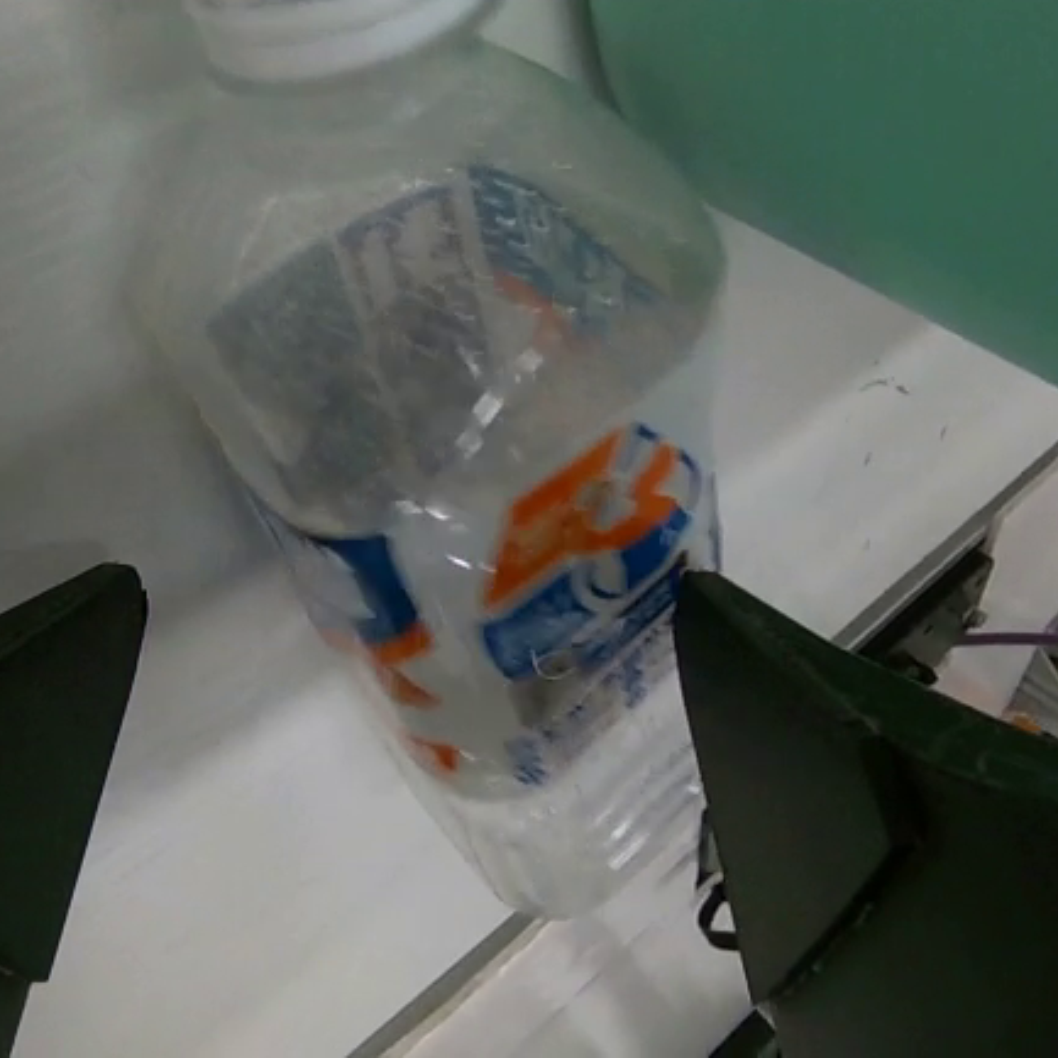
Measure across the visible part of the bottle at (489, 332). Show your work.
Actual size ≈ 6.6 cm
Opposite edges: (239, 473), (704, 213)
Size in pixels = sqrt((704 - 239)^2 + (473 - 213)^2) = 533 px
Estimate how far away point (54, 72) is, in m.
0.114
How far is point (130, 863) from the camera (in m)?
0.201
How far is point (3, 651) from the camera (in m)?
0.107
